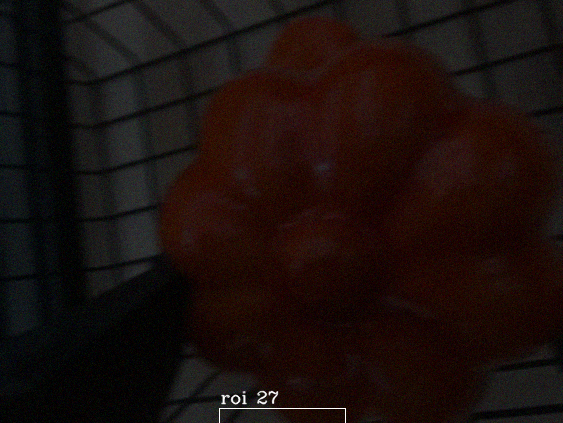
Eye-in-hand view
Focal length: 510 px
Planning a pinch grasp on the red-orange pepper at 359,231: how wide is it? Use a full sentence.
The width of the red-orange pepper at 359,231 is 71 millimeters.

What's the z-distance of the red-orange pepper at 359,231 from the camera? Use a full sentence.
The photo places the red-orange pepper at 359,231 at a depth of 86 millimeters.

